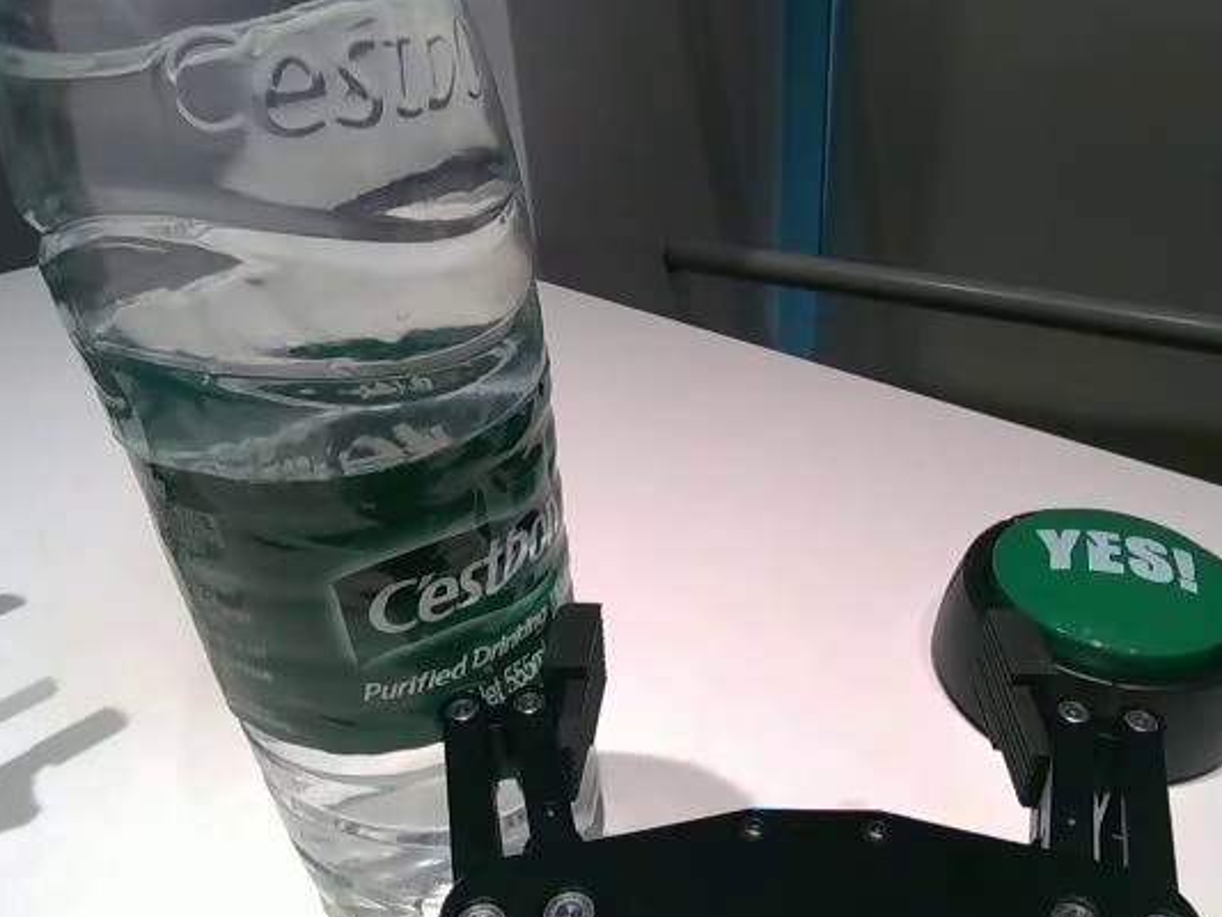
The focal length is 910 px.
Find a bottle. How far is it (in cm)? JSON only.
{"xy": [260, 166], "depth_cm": 9.6}
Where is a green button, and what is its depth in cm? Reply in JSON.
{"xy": [1126, 601], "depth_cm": 22.9}
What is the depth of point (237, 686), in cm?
14.1
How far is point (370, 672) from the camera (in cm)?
13.6
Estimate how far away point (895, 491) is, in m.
0.34
